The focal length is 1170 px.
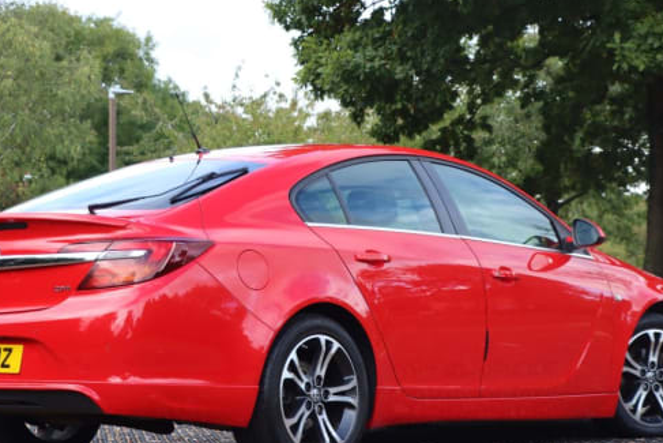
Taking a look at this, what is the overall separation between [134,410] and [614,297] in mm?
3224

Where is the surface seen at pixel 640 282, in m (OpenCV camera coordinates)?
(1.85, 0.37, 7.07)

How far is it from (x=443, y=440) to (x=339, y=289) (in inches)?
71.1

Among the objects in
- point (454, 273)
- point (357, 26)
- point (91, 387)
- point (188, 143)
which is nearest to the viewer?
point (91, 387)

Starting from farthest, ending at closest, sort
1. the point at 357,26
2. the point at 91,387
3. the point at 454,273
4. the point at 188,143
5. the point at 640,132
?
the point at 188,143 > the point at 640,132 > the point at 357,26 > the point at 454,273 > the point at 91,387

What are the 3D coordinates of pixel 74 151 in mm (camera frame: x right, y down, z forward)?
(-9987, -2696, 45272)

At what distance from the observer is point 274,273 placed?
5.19 metres

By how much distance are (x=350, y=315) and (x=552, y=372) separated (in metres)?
1.54

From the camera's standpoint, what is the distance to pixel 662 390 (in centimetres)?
712

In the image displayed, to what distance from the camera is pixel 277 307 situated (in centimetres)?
513

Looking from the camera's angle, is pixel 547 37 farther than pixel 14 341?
Yes

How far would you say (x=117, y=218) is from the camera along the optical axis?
5.01m

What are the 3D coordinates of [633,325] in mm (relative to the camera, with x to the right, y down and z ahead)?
(1782, 611, 6937)

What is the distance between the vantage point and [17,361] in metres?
4.88

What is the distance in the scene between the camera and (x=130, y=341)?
478 centimetres

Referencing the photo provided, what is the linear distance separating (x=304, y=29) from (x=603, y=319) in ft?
48.0

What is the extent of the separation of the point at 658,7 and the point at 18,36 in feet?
97.3

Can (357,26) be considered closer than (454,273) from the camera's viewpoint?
No

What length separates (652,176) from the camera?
2070 cm

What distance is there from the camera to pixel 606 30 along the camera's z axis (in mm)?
16855

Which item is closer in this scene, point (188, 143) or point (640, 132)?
point (640, 132)

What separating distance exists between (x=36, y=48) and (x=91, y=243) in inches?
1558

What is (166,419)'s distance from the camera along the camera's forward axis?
4951mm
